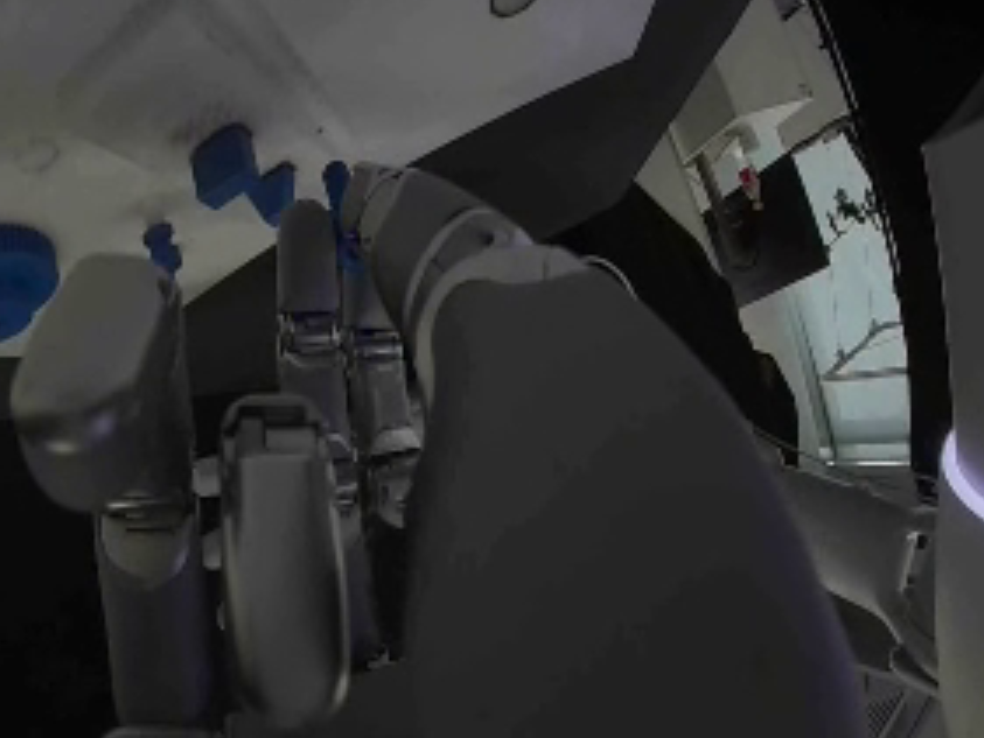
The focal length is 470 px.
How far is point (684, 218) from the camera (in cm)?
145.8
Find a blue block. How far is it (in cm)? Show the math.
Position in the image: (222, 169)
Edge pixels: (217, 130), (230, 195)
Size in pixels = sqrt((230 - 217)^2 + (195 - 130)^2) = 66 px
Real size ≈ 2.0 cm
Distance from the camera = focal length * real size / size in pixels = 470 * 2.0 / 66 = 14.2 cm
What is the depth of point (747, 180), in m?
1.37
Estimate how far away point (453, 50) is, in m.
0.17
